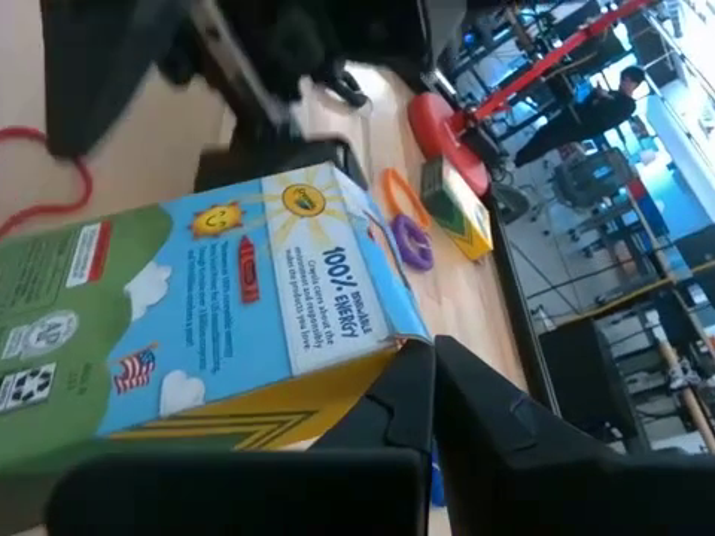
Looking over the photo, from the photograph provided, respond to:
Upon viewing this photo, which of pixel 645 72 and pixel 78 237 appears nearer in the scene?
pixel 78 237

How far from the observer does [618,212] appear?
4067mm

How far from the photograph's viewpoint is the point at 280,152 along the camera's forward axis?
0.201 meters

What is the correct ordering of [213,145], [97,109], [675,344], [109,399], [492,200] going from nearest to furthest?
[109,399], [97,109], [213,145], [492,200], [675,344]

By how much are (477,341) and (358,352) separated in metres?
0.368

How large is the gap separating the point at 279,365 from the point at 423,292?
312 millimetres

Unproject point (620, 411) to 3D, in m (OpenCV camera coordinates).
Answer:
(1.166, 0.637, 2.041)

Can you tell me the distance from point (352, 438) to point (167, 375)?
0.174 feet

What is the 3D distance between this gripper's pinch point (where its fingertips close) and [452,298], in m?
0.339

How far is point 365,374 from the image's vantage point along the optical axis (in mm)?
99

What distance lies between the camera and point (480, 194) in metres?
0.610

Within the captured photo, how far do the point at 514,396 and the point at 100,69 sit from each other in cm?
12.5

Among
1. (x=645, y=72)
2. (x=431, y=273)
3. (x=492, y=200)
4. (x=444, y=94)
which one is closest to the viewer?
(x=431, y=273)

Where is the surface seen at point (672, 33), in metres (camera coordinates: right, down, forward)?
(2.759, -2.055, 3.998)

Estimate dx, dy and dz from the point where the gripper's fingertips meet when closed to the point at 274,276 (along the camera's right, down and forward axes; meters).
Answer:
(-0.038, -0.017, 0.006)

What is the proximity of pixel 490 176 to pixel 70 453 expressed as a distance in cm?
63.1

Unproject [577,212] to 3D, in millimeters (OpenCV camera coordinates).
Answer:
(2057, -522, 4360)

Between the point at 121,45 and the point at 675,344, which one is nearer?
the point at 121,45

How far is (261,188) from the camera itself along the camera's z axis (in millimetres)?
137

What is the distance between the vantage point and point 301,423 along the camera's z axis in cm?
10.3

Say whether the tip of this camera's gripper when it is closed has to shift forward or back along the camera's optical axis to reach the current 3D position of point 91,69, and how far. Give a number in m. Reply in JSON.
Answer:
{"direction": "forward", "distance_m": 0.019}

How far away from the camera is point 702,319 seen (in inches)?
109.35

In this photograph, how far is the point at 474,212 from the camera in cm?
51.4

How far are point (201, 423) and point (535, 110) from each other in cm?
477.1

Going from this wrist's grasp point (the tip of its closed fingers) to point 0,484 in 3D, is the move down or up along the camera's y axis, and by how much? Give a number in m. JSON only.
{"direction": "down", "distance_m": 0.021}

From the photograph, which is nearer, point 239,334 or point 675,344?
point 239,334

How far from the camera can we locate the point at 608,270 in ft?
12.577
